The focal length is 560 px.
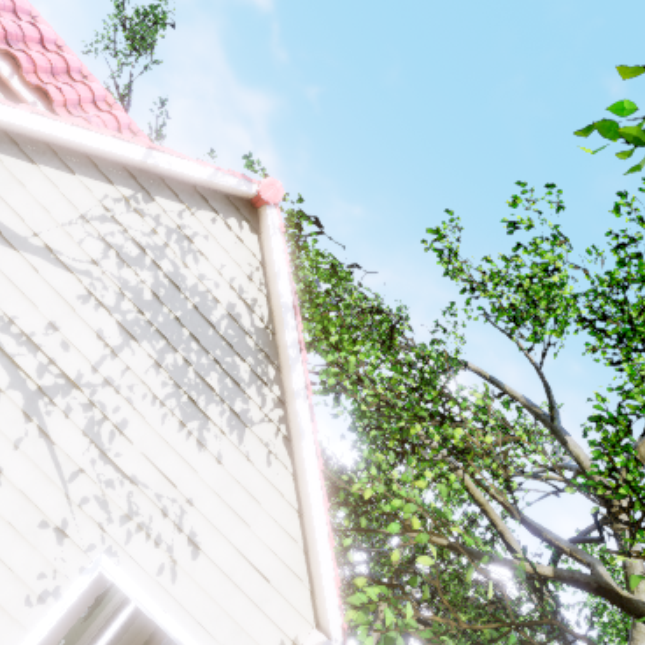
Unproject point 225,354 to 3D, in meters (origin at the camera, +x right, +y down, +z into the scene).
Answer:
(-1.17, 0.34, 6.65)

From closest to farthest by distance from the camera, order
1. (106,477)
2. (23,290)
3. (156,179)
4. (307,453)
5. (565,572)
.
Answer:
(23,290) → (106,477) → (156,179) → (307,453) → (565,572)

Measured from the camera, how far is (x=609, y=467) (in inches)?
541

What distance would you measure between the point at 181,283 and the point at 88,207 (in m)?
1.34

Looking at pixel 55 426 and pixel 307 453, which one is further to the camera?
pixel 307 453

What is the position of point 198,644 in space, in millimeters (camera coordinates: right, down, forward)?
(-1333, 3270, 6355)

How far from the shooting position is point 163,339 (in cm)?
628

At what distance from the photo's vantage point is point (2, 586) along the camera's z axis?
17.8 feet

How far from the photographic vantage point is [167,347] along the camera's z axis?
20.7 ft

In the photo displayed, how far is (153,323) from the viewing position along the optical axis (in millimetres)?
6215

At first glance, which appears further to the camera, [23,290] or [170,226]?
[170,226]

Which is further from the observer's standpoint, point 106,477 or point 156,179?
point 156,179

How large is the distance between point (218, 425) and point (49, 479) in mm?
1799

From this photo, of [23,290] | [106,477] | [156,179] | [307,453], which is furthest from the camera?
[307,453]

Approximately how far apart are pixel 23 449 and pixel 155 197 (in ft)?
9.72

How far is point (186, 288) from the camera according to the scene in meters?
6.44

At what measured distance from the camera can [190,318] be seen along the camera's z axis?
6446 millimetres

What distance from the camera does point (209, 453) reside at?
21.3 ft

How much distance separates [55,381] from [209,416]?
67.6 inches

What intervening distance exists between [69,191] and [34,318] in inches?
55.3

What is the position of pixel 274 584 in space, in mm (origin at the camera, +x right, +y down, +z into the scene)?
(-590, 2857, 6808)

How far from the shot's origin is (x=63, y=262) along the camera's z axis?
5.75 metres

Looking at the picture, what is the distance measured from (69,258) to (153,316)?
3.63ft
